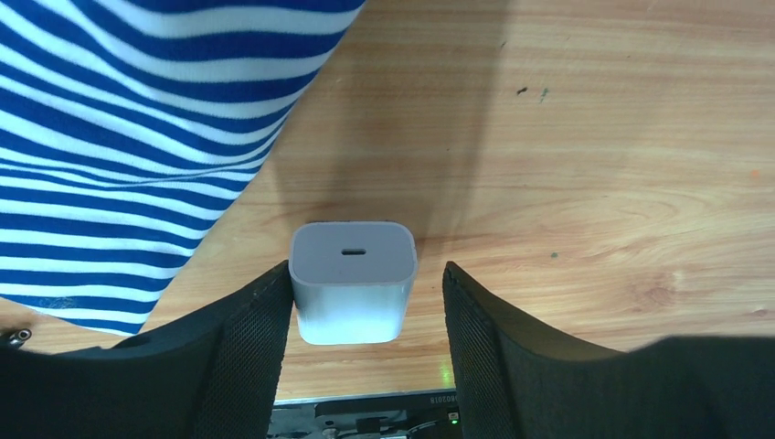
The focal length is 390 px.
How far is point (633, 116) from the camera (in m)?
0.119
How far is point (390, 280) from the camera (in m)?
0.117
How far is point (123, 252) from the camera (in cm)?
12.4
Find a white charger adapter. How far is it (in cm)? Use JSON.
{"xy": [351, 283], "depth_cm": 11.7}
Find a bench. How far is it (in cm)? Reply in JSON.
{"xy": [594, 137], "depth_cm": 12.4}
